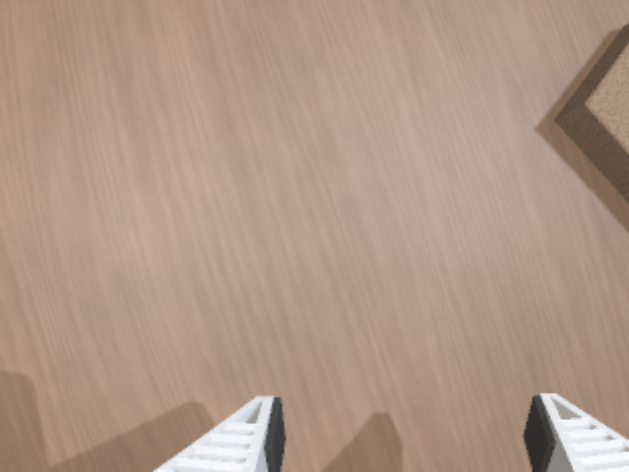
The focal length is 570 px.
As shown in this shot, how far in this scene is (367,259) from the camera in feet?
0.609

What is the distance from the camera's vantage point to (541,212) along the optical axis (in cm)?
19.7

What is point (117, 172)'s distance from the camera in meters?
0.176

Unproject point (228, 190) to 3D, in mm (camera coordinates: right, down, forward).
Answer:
(-28, -14, 181)

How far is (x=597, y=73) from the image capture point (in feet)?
0.633

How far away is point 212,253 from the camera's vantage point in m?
0.178

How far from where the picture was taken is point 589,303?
197 mm

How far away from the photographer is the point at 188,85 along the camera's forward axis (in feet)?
0.595

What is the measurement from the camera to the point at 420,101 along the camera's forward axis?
19.3 centimetres

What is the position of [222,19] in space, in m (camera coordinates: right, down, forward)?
(-0.032, -0.074, 0.185)

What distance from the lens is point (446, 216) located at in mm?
191

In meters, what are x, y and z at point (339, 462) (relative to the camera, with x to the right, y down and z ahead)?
(0.008, 0.075, 0.179)
